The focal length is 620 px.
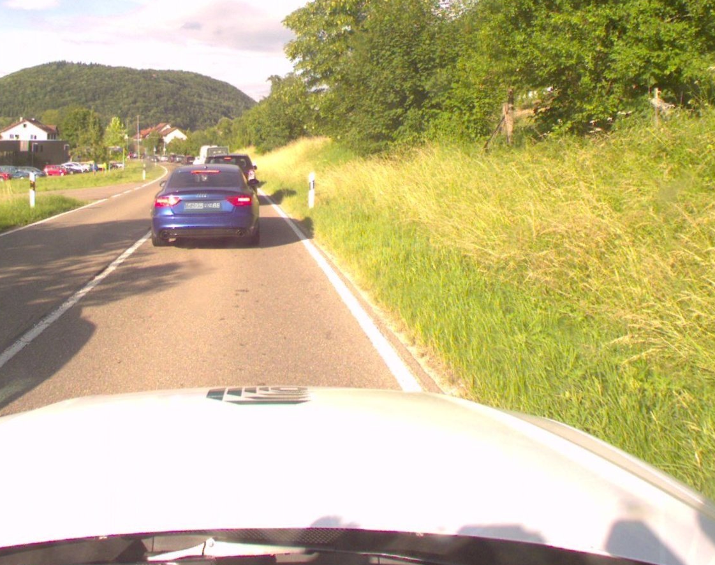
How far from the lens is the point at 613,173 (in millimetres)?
9315

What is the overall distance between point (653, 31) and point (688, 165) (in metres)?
3.70

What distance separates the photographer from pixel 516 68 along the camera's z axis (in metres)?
12.1

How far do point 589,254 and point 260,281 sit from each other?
137 inches

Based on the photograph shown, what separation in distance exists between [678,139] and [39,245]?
10.1 metres

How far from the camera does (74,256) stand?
904 centimetres

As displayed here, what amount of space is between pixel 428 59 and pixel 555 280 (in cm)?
1779

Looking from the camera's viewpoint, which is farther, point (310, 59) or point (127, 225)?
point (310, 59)

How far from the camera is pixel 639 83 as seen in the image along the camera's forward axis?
39.2ft

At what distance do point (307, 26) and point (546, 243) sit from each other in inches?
1122

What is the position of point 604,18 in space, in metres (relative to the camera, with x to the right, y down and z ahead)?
(4.57, -4.87, 11.81)

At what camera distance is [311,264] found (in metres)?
8.74

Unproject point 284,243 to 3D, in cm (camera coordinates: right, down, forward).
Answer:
(-128, -65, 1064)

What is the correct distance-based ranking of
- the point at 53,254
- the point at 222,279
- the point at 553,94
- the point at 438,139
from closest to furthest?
the point at 222,279 → the point at 53,254 → the point at 553,94 → the point at 438,139

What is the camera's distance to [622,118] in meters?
12.5

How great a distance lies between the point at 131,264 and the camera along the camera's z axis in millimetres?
8429

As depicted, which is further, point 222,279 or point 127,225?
point 127,225

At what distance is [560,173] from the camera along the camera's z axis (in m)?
8.73

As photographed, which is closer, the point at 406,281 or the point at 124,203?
the point at 406,281

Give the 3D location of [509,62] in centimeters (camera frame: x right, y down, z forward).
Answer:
(298, -429, 1237)

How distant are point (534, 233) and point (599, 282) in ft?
4.82

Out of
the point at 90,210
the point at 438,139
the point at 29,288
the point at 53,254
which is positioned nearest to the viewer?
the point at 29,288

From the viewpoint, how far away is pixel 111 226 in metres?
12.9
